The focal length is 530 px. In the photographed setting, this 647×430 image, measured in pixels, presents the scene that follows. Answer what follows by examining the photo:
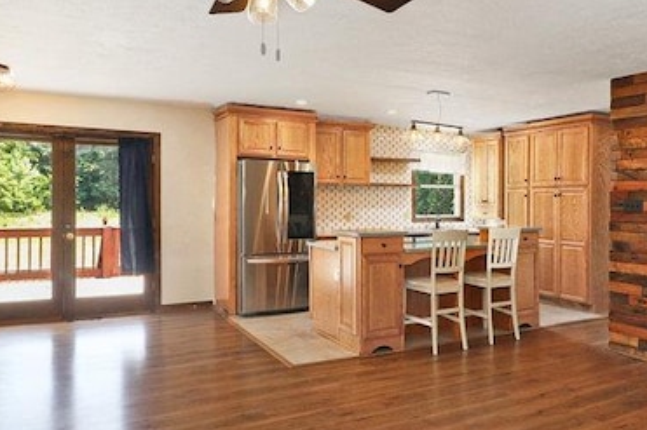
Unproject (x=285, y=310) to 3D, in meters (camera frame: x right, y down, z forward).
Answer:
(-0.44, 1.14, 6.35)

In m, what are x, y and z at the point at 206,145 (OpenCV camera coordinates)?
(-1.43, -0.86, 6.70)

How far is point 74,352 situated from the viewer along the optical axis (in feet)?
15.7

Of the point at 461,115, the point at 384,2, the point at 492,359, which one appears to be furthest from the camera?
the point at 461,115

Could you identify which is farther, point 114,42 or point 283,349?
point 283,349

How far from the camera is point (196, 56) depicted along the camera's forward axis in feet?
14.1

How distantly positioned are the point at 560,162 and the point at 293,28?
446cm

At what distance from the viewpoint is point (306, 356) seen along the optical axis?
454 centimetres

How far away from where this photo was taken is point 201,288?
264 inches

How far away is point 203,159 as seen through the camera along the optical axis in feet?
21.9

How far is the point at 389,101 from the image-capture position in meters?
5.98

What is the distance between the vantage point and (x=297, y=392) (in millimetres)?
3697

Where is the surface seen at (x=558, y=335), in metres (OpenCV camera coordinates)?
(2.37, 1.21, 5.19)

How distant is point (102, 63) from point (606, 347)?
16.6ft

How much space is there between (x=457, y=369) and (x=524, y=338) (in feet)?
4.27

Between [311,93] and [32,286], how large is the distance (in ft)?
12.4

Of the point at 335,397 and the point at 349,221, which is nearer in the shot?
the point at 335,397

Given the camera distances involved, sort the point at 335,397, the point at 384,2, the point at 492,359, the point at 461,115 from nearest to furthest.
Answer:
the point at 384,2 < the point at 335,397 < the point at 492,359 < the point at 461,115

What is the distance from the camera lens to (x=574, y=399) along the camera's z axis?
11.3 feet

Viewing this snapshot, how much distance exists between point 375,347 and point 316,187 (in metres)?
2.89

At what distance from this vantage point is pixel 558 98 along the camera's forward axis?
549 cm

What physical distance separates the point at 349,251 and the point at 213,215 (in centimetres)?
260

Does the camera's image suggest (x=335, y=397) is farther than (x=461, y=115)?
No
